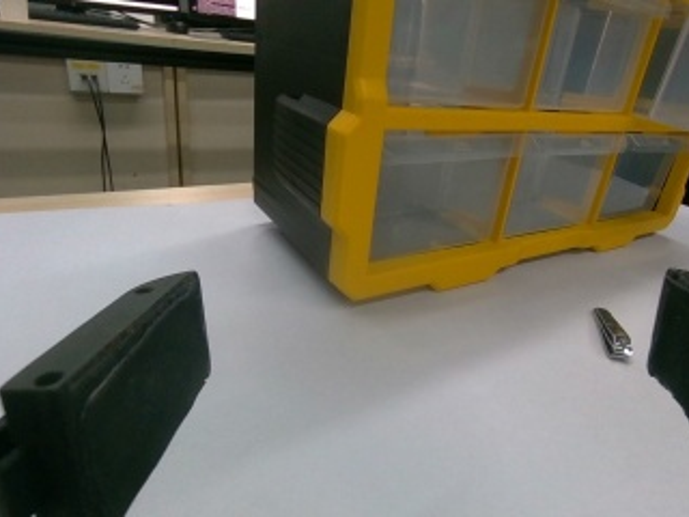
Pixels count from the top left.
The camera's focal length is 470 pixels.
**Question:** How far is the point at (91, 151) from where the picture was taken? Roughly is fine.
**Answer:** 127 cm.

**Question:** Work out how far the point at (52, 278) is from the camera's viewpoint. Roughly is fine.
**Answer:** 30 cm.

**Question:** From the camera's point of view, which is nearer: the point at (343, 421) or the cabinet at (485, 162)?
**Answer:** The point at (343, 421).

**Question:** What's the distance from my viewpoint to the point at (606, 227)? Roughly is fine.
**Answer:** 40 cm.

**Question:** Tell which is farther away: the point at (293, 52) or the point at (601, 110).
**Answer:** The point at (601, 110).

